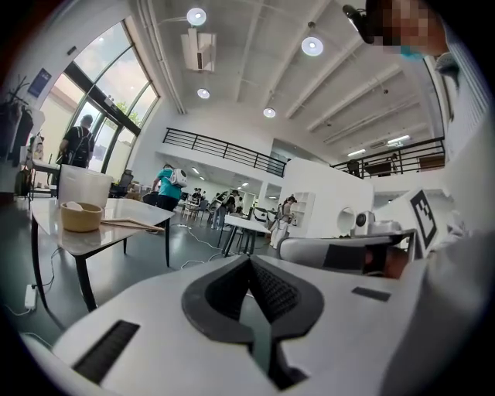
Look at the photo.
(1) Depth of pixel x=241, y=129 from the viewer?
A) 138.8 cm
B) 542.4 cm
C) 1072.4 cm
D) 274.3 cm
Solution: B
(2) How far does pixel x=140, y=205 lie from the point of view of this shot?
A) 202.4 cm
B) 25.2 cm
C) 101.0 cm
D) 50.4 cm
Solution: C
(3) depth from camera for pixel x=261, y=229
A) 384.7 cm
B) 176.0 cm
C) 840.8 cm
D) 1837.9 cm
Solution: B
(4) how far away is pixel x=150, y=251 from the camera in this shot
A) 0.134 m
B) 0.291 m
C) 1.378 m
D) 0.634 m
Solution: C
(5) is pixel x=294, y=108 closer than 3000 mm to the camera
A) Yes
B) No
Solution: B
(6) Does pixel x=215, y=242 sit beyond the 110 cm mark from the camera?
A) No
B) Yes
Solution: B
